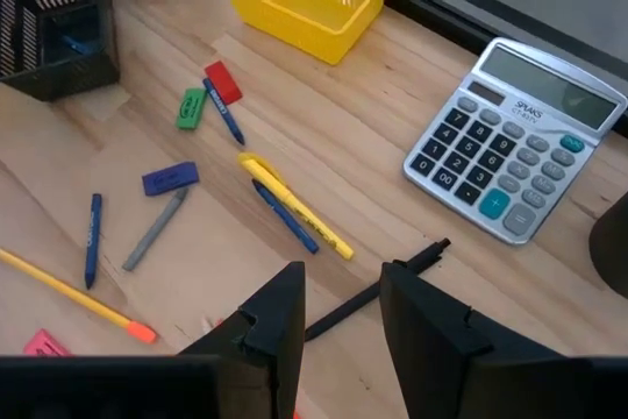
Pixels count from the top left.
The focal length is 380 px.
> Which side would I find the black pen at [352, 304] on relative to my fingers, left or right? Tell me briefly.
Should be right.
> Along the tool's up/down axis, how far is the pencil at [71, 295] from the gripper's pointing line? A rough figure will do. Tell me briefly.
Jog 12 cm down.
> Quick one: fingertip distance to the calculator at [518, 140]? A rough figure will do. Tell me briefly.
27 cm in a straight line.
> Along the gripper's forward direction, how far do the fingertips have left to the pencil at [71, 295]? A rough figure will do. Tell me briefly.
Approximately 18 cm.
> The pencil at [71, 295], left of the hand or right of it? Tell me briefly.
Left, no doubt.
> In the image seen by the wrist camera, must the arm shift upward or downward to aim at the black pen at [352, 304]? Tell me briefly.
Down, in the camera frame.
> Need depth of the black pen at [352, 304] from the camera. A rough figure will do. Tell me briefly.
The camera is 29 cm from the black pen at [352, 304].
